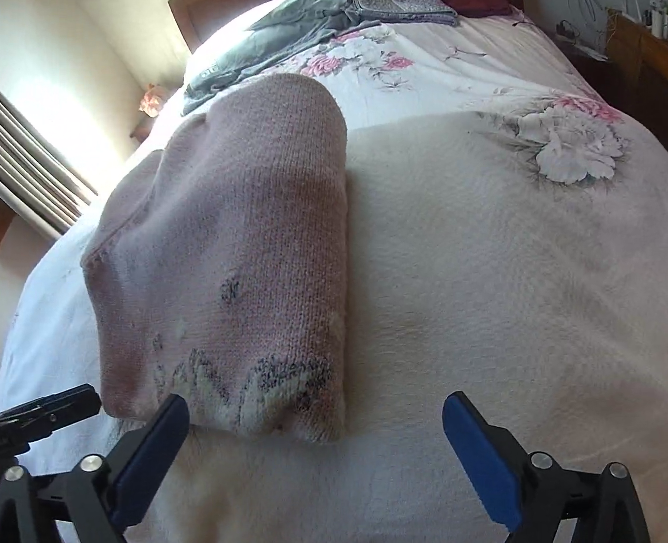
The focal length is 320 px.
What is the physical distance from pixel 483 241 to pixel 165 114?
4.404 feet

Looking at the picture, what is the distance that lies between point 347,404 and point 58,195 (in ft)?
4.818

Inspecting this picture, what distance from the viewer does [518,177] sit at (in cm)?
24.6

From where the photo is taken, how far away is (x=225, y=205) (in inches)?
6.43

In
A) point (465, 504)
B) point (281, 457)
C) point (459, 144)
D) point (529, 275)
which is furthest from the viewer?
point (459, 144)

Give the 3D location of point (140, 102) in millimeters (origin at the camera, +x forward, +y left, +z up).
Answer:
(1611, 1260, 1180)

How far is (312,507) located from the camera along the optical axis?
132 millimetres

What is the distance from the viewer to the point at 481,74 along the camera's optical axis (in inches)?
22.81

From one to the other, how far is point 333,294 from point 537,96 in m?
0.449

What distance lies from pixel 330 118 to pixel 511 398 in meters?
0.200

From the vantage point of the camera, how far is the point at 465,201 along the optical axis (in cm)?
21.2

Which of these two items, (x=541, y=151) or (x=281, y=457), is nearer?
(x=281, y=457)

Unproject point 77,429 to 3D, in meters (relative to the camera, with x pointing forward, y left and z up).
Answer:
(0.231, 0.285, -0.168)

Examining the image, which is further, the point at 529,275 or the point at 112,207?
the point at 112,207

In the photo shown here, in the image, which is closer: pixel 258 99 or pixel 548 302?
pixel 548 302

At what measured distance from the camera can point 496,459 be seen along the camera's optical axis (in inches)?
2.59

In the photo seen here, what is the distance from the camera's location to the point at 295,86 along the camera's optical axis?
197 millimetres

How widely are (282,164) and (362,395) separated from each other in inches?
4.90

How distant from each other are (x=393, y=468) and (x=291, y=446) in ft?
0.190

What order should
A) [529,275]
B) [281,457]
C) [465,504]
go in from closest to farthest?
[465,504] → [281,457] → [529,275]

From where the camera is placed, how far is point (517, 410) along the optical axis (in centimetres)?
13.0

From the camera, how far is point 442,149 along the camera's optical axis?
0.261 metres

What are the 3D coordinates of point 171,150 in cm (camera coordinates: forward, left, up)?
(23.3, 13.7, 10.8)
